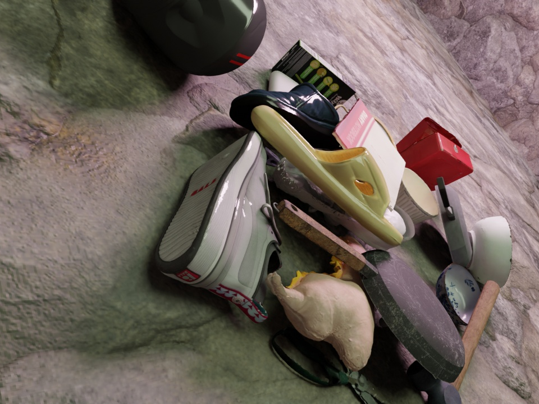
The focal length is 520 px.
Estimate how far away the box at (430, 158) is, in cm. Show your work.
Edge pixels: (417, 124), (465, 176)
Actual size parallel to the image plane: about 16.4 cm
Size in the image = sqrt((465 - 417)^2 + (176 - 124)^2) = 71 px
Depth = focal length * actual size / size in the image = 520 * 16.4 / 71 = 120.1 cm
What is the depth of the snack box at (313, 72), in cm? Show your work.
Edge pixels: (286, 51), (346, 101)
Actual size parallel to the image plane: about 15.0 cm
Size in the image = sqrt((346 - 286)^2 + (101 - 51)^2) = 78 px
Depth = focal length * actual size / size in the image = 520 * 15.0 / 78 = 100.0 cm
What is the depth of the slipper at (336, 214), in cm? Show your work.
Edge pixels: (272, 177), (412, 237)
Actual size parallel to the image plane: about 23.2 cm
Size in the image = sqrt((412 - 272)^2 + (237 - 177)^2) = 152 px
Depth = focal length * actual size / size in the image = 520 * 23.2 / 152 = 79.4 cm
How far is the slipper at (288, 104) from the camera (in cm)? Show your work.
Edge pixels: (229, 116), (340, 147)
Actual size parallel to the image plane: about 18.0 cm
Size in the image = sqrt((340 - 229)^2 + (147 - 116)^2) = 115 px
Depth = focal length * actual size / size in the image = 520 * 18.0 / 115 = 81.4 cm
